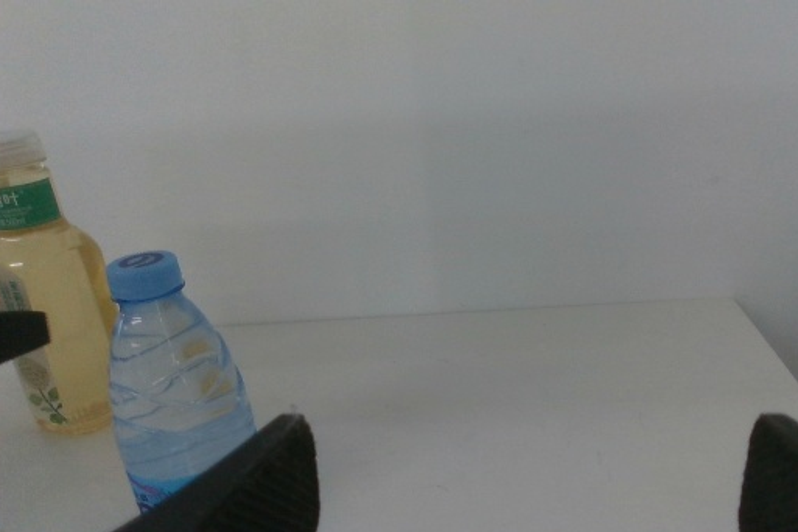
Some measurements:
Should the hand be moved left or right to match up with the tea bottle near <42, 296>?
left
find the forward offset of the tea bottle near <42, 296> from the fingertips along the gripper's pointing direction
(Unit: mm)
322
